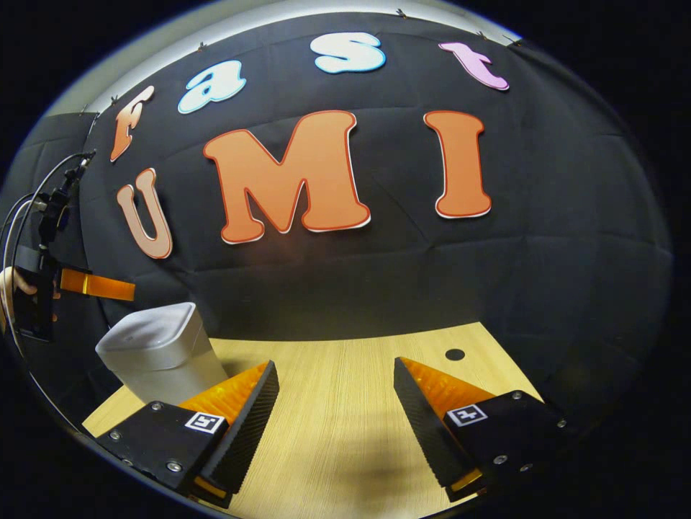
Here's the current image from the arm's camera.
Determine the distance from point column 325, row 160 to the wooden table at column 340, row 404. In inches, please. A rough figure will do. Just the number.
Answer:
24
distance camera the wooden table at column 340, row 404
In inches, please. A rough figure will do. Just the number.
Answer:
17
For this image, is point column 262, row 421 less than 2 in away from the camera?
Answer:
no
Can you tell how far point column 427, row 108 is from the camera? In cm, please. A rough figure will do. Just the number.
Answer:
42
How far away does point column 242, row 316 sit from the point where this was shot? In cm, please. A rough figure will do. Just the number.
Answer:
61
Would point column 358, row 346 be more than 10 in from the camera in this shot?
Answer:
yes
